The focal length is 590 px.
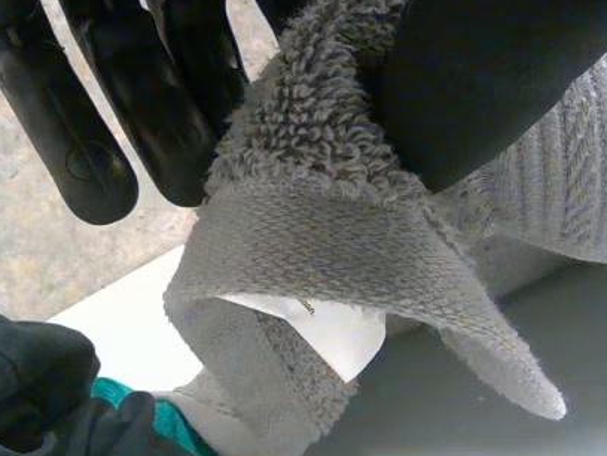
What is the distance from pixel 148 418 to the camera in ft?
0.78

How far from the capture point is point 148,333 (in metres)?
0.47

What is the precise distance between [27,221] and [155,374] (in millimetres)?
284

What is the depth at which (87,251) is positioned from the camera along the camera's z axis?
0.61 metres

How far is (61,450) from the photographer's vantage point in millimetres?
211

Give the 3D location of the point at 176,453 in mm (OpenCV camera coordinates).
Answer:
(-50, 88, 227)

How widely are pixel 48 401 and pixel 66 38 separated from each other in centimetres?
45.9

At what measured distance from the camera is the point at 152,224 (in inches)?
25.28

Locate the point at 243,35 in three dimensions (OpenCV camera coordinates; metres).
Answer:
(-0.069, -0.219, 0.654)

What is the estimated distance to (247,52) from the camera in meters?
0.66

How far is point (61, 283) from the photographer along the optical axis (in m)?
0.61

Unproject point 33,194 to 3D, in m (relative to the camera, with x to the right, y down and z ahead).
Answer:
(-0.279, -0.034, 0.582)

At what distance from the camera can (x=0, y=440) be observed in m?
0.19

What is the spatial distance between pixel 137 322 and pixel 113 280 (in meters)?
0.15

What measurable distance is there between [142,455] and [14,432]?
0.05 meters

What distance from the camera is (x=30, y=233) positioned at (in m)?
0.59
